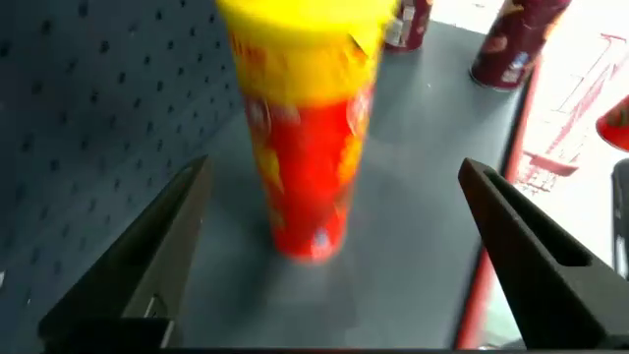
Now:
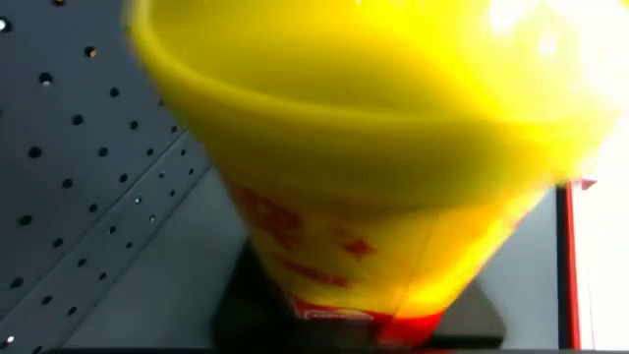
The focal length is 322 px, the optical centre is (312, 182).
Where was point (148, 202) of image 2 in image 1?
[184, 132]
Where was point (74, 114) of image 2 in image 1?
[145, 57]
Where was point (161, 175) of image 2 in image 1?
[195, 114]
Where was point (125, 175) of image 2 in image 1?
[172, 108]
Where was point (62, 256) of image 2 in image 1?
[127, 155]
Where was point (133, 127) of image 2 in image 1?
[180, 73]
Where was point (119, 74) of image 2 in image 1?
[175, 33]
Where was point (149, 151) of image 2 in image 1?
[189, 94]
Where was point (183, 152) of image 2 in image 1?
[212, 100]
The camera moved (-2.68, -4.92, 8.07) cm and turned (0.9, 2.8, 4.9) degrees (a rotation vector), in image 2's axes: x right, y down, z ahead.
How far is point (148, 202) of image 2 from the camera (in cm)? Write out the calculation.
Match in image 1: (184, 132)
Lens distortion: small
With the camera's turn undone = (184, 132) rotated by (-0.9, -2.8, -4.9) degrees = (162, 148)
Disparity in y = 148 - 202 = -54 px
Pixels from centre = 148 - 182 = -34 px
Depth = (focal length * move down - pixels from centre * move ahead) / disparity = (322 * (-4.92) - (-34) * 8.07) / (-54) = (-1584.24 - (-274.38)) / (-54) = -1309.86 / (-54) = 24.3 cm
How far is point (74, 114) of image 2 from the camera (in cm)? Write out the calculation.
Match in image 1: (145, 57)
Lens distortion: small
With the camera's turn undone = (145, 57) rotated by (-0.9, -2.8, -4.9) degrees = (115, 75)
Disparity in x = 115 - 74 = 41 px
Pixels from centre = 115 - 312 = -197 px
Depth = (focal length * move right - pixels from centre * move ahead) / disparity = (322 * (-2.68) - (-197) * 8.07) / 41 = (-862.96 - (-1589.79)) / 41 = 726.83 / 41 = 17.7 cm
